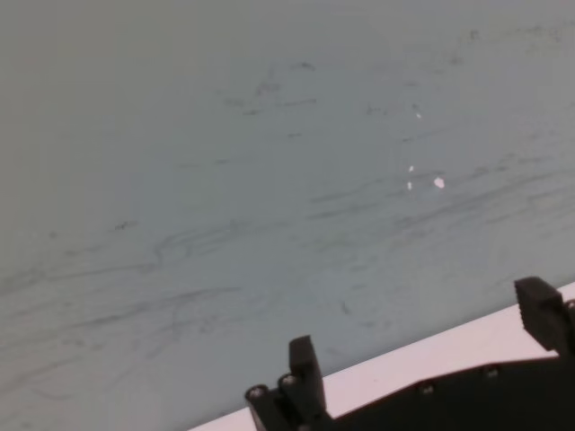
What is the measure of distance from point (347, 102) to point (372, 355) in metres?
0.207

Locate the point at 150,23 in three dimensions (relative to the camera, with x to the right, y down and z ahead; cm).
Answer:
(-9.8, -13.7, 37.1)

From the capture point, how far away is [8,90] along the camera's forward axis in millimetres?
353

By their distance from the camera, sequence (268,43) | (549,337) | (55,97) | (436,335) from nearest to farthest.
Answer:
(549,337)
(55,97)
(268,43)
(436,335)

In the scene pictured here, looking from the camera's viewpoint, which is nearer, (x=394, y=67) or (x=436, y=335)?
(x=394, y=67)

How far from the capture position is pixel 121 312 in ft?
1.286

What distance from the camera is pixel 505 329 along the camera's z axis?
436 mm

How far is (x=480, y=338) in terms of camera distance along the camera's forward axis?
0.432m

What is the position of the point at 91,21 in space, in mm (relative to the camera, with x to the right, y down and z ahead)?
(-134, -135, 360)

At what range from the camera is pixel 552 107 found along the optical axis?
1.525ft

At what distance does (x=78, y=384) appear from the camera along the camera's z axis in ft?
1.283

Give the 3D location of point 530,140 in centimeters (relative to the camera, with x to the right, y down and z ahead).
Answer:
(20.1, -7.2, 46.3)

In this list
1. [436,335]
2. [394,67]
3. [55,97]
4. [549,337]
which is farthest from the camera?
[436,335]

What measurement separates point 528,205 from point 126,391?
1.189 ft

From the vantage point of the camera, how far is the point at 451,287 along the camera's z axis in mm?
462

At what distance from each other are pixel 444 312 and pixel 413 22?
0.238 meters

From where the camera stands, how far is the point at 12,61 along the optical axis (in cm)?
35.1

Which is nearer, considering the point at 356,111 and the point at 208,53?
the point at 208,53

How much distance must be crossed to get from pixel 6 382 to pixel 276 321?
194 millimetres

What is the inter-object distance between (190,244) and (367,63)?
193mm

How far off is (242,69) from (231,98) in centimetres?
2.2

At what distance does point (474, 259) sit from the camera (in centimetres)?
46.4
